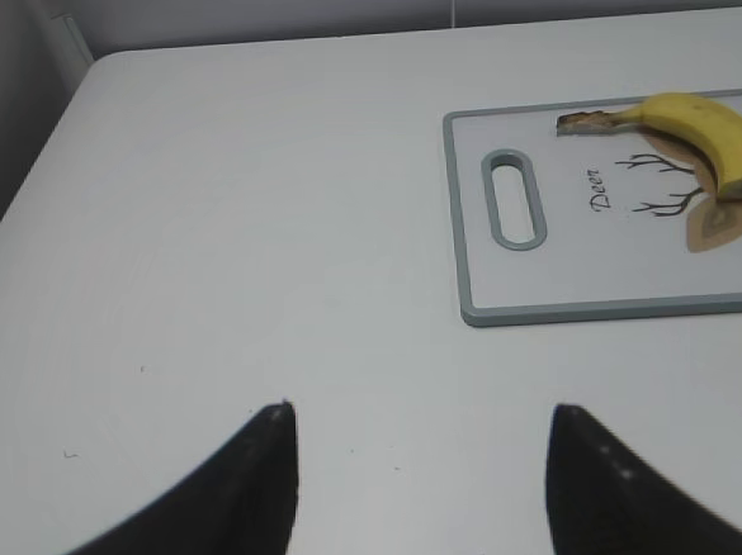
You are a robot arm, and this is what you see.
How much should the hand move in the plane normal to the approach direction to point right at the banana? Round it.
The sideways and vertical offset from the gripper's axis to the banana is 23 centimetres to the right and 1 centimetre up.

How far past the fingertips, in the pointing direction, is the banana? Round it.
Along the gripper's pointing direction, the banana lies ahead of the fingertips by 36 centimetres.

